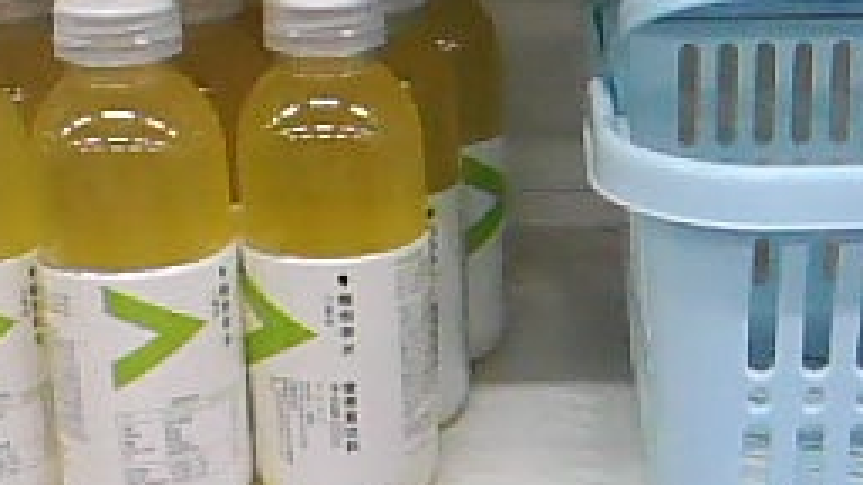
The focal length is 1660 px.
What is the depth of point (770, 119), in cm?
73.3
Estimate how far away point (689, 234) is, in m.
0.486
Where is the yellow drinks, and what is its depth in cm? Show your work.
Position in the image: (139, 244)
Endpoints: (38, 276), (236, 258)
Apparent size = √((236 - 38)² + (276 - 258)²) = 199 px
Actual size ≈ 6.3 cm
Distance = focal length × actual size / apparent size = 1660 × 6.3 / 199 = 52.6 cm
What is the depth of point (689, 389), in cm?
51.6
